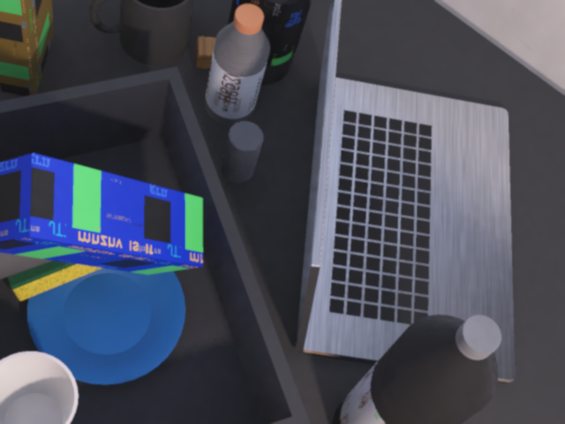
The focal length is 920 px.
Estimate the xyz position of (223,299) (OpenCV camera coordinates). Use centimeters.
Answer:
(-6.2, 9.3, 96.9)

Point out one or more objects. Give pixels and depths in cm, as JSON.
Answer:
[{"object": "bottle", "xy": [428, 374], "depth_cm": 71.6}, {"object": "cylinder", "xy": [242, 151], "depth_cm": 99.3}, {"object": "plate", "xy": [109, 323], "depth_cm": 94.9}]

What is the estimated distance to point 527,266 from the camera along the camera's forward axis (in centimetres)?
107.6

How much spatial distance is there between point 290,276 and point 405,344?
291 millimetres

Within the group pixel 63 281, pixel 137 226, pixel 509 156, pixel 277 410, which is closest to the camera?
pixel 137 226

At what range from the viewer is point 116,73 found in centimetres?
109.5

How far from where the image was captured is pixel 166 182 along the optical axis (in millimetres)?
1038

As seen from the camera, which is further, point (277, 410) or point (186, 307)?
point (186, 307)

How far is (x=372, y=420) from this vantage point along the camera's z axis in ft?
2.692

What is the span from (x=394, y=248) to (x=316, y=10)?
13.76 inches

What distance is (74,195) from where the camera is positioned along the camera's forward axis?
0.759 m

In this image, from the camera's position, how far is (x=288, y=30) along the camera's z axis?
1.035m

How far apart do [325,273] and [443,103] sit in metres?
0.287

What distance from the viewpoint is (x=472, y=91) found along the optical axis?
117.8 centimetres

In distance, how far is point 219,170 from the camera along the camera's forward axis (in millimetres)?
1061

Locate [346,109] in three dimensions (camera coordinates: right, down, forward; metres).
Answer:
(0.078, -0.125, 1.116)

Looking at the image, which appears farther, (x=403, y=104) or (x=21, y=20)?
(x=403, y=104)

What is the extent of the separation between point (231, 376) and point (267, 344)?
0.119 meters
